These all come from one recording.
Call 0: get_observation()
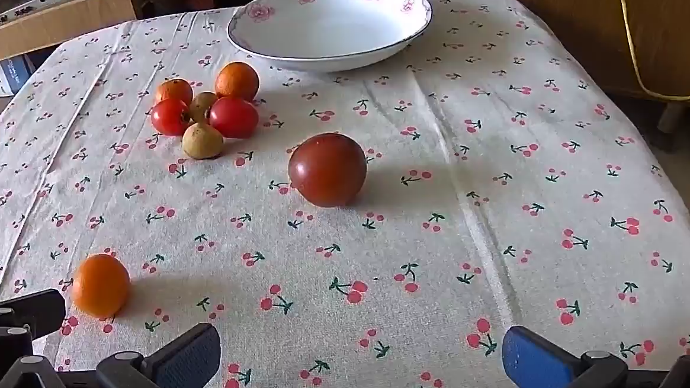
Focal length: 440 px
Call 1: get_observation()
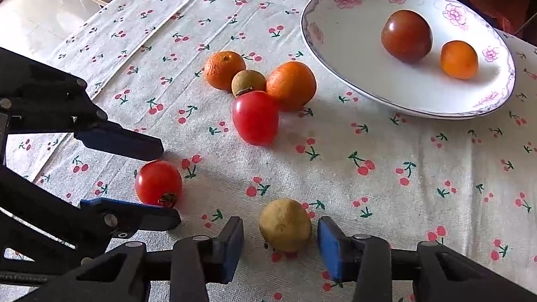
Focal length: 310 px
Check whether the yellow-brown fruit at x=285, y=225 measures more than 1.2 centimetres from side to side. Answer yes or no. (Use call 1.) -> Yes
